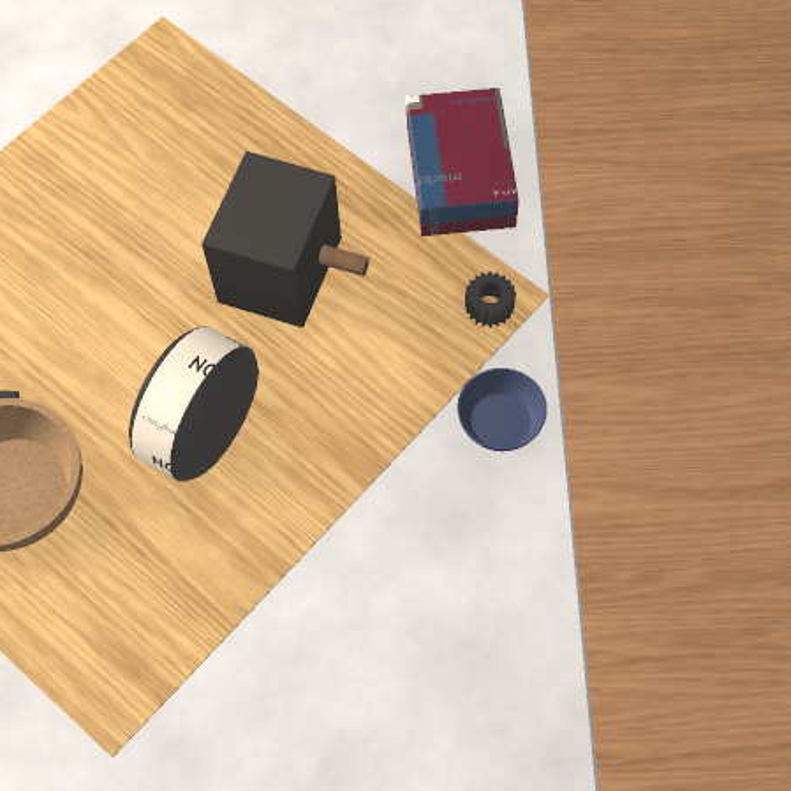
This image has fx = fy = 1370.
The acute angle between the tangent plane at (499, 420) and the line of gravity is 90°.
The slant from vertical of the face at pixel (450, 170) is 90°.
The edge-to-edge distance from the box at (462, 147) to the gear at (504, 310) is 3.9 centimetres.
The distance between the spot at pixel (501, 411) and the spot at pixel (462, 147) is 17.4 centimetres.
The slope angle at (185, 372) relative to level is 0°.
